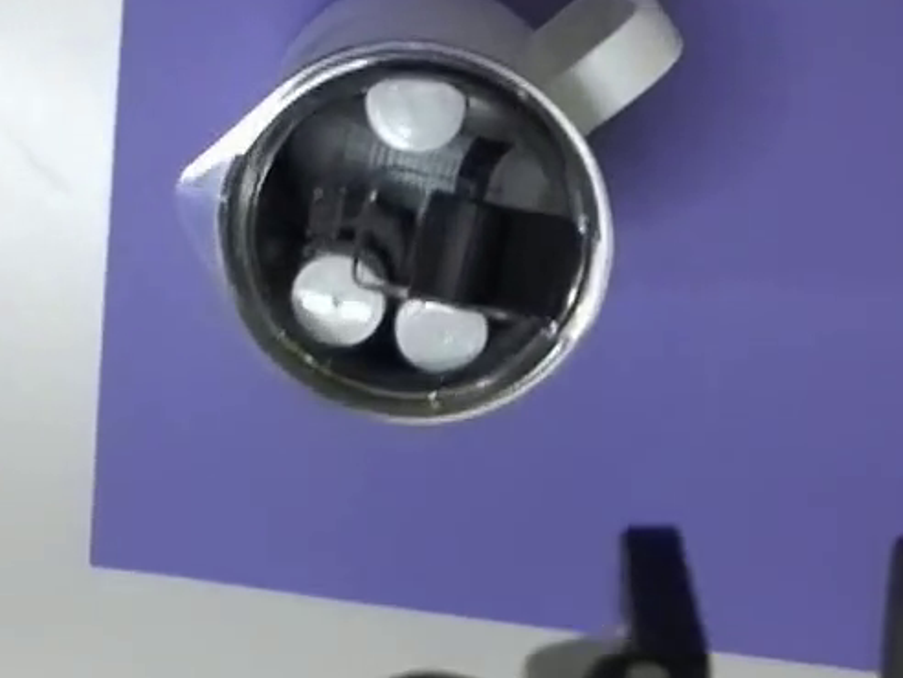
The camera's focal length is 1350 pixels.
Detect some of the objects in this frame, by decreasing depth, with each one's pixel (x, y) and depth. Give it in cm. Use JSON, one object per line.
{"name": "white marker", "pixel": [434, 337], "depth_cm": 30.6}
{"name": "white marker", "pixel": [331, 304], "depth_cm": 30.5}
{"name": "white marker", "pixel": [408, 114], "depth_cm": 28.4}

